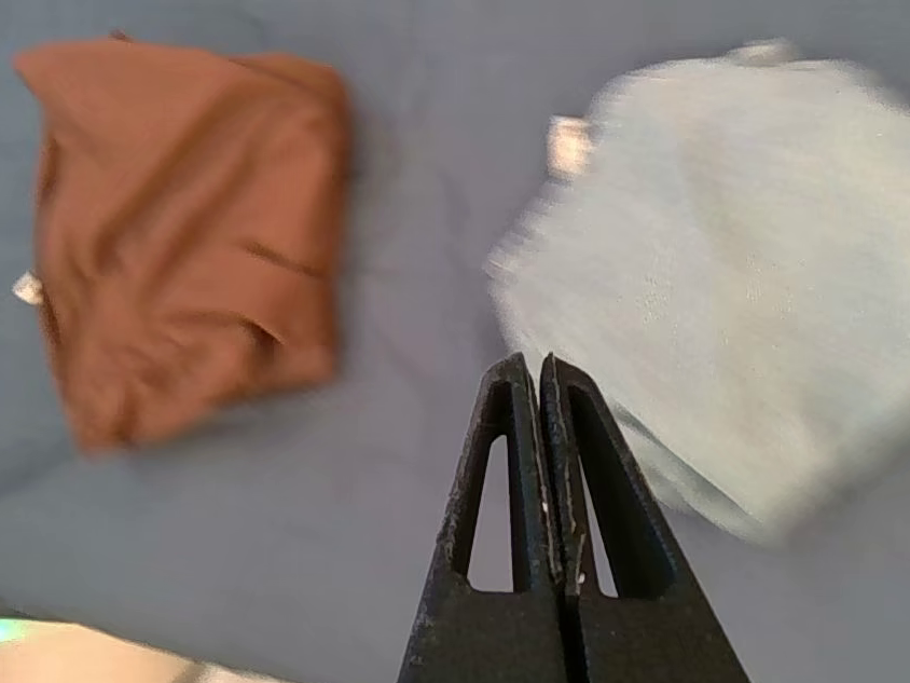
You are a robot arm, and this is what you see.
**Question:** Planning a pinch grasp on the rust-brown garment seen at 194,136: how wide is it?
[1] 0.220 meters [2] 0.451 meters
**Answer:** 1

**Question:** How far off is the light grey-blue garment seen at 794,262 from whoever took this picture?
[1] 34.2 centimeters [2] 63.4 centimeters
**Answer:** 1

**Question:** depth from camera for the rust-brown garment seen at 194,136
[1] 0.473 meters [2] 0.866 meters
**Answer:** 1

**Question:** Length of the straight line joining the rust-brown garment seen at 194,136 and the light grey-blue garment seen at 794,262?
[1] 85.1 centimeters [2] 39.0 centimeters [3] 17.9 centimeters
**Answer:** 2

